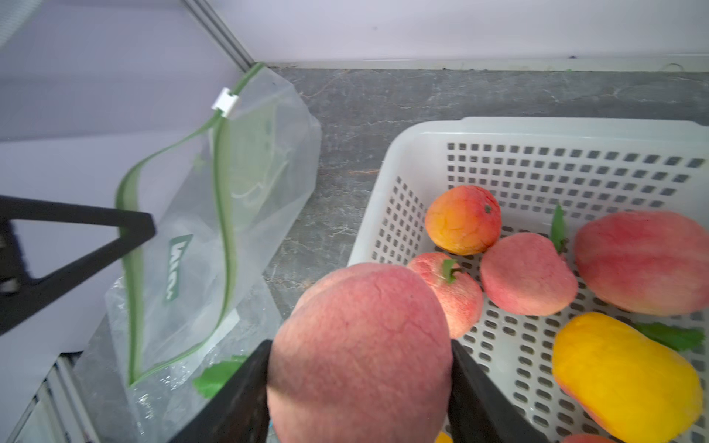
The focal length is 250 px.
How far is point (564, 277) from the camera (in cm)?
18.8
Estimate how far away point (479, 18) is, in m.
0.329
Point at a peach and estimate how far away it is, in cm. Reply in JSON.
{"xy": [356, 298], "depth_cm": 7.7}
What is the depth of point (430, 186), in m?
0.282
